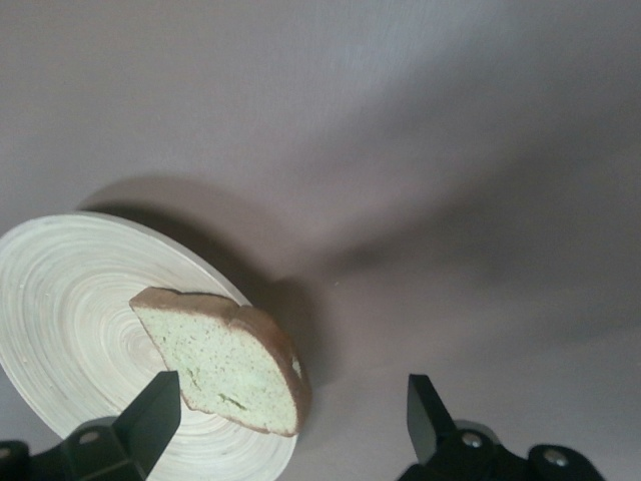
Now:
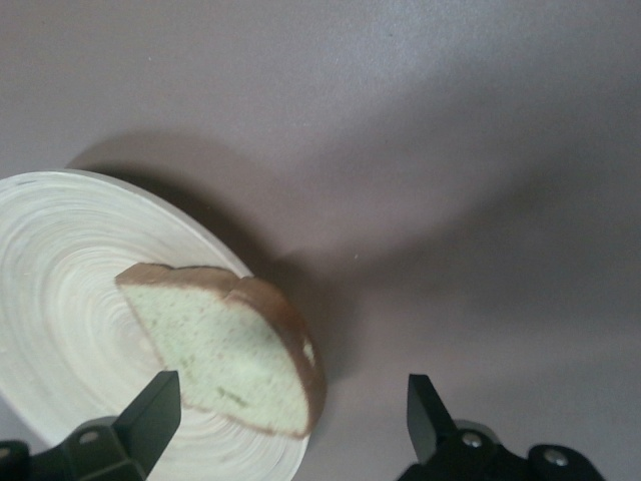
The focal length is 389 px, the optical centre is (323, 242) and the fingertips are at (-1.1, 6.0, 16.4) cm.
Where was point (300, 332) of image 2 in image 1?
[290, 351]
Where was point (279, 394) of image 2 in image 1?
[273, 400]
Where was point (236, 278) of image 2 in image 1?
[237, 305]
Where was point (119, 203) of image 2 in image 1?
[133, 240]
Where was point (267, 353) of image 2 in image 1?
[262, 368]
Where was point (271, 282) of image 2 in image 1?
[266, 310]
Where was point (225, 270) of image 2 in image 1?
[227, 298]
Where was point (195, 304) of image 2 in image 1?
[202, 327]
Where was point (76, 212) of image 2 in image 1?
[93, 246]
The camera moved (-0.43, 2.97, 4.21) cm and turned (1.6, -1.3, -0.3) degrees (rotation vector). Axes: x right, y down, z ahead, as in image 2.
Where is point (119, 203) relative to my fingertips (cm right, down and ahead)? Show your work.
In image 1: (133, 240)
Lens distortion: small
Corrected for the turn = (133, 240) rotated by (-1.6, 1.3, 0.3) degrees = (144, 250)
Disparity in y = 250 - 203 = 47 px
Pixels from centre = 250 - 242 = 8 px
Depth = (focal length * move down - pixels from centre * move ahead) / disparity = (389 * 2.97 - 8 * 4.21) / 47 = (1155.33 - 33.68) / 47 = 1121.65 / 47 = 23.9 cm
Right of the camera = (x - centre x) * depth / focal length = (119 - 323) * 23.9 / 389 = -12.5 cm
Down from the camera = (y - centre y) * depth / focal length = (203 - 242) * 23.9 / 389 = -2.4 cm
Offset = (right, down, depth) - fingertips = (-12.5, -2.4, 23.9) - (-1.1, 6.0, 16.4) = (-11.4, -8.4, 7.5) cm
Between the fingers? no
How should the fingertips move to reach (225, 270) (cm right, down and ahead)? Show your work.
In image 1: (227, 298)
Lens distortion: small
Corrected for the turn = (227, 298) rotated by (-1.6, 1.3, 0.3) degrees = (236, 308)
Disparity in y = 308 - 270 = 38 px
Pixels from centre = 308 - 242 = 66 px
Depth = (focal length * move down - pixels from centre * move ahead) / disparity = (389 * 2.97 - 66 * 4.21) / 38 = (1155.33 - 277.86) / 38 = 877.47 / 38 = 23.1 cm
Right of the camera = (x - centre x) * depth / focal length = (225 - 323) * 23.1 / 389 = -5.8 cm
Down from the camera = (y - centre y) * depth / focal length = (270 - 242) * 23.1 / 389 = 1.7 cm
Offset = (right, down, depth) - fingertips = (-5.8, 1.7, 23.1) - (-1.1, 6.0, 16.4) = (-4.7, -4.3, 6.7) cm
Between the fingers? no
